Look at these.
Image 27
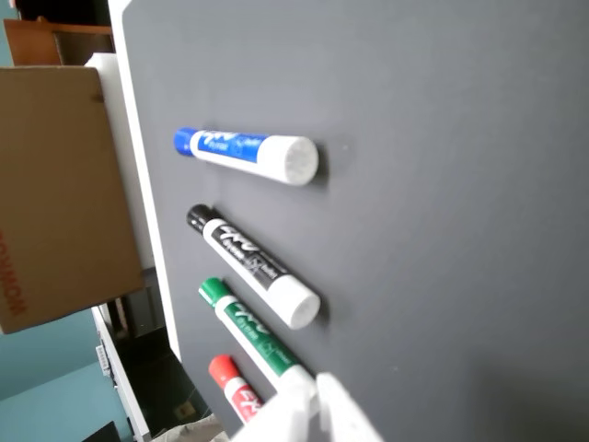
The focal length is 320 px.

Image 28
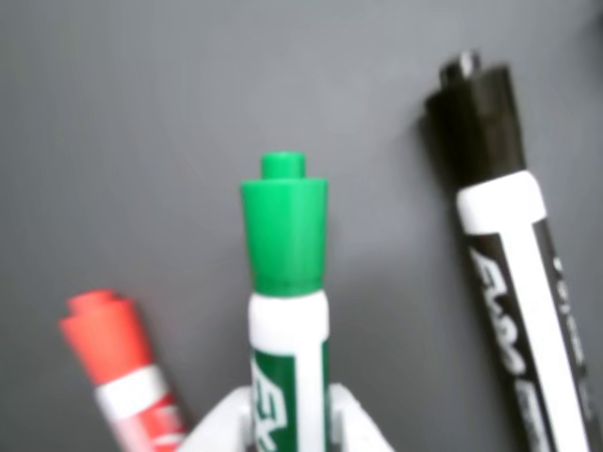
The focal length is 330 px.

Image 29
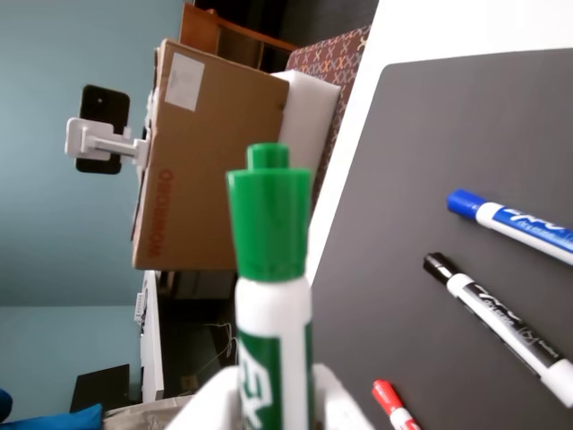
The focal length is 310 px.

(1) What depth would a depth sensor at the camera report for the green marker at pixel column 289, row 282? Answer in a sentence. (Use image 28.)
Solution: The depth is 6.3 cm.
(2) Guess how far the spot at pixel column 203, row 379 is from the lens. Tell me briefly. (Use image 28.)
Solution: Somewhere near 12.0 cm.
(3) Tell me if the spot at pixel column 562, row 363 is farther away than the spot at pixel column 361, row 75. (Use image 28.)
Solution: no
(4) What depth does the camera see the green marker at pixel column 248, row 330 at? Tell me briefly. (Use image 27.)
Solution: Estimated at 18.8 cm.
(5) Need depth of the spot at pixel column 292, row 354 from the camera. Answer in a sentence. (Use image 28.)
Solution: The camera is 6.5 cm from the spot at pixel column 292, row 354.
